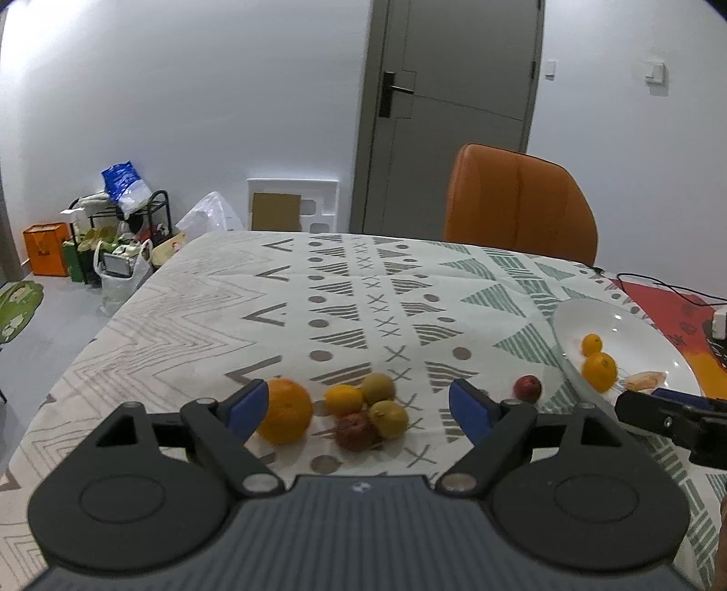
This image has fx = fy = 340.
<question>How far off is point 447,90 from whoever took this picture? Round it. Reply in plain English.</question>
<answer>Point 447,90 has a depth from the camera of 1.4 metres.</answer>
<question>Need depth of point 385,449 from the camera. Round it. Reply in plain English.</question>
<answer>Along the camera's viewing axis, point 385,449 is 0.2 metres out.</answer>
<question>Distance, the patterned tablecloth at 346,291 to point 420,158? Round it. Reply in plain English.</question>
<answer>The distance separating the patterned tablecloth at 346,291 and point 420,158 is roughly 1.4 metres.</answer>
<question>how far point 266,441 from point 398,207
Round it. Reply in plain English.</question>
<answer>The real-world distance between point 266,441 and point 398,207 is approximately 1.6 metres.</answer>
<question>If I drew a straight line from point 230,45 to point 144,259, how long would it be? Round it. Reply in plain English.</question>
<answer>The 3D distance between point 230,45 and point 144,259 comes to 1.1 metres.</answer>
<question>How far is the patterned tablecloth at 346,291 from where the picture was taken? Round it. Reply in plain English.</question>
<answer>Relative to the camera, the patterned tablecloth at 346,291 sits at a depth of 0.4 metres.</answer>
<question>Depth reading at point 398,207? Round it. Reply in plain English.</question>
<answer>The distance from the camera to point 398,207 is 1.7 metres.</answer>
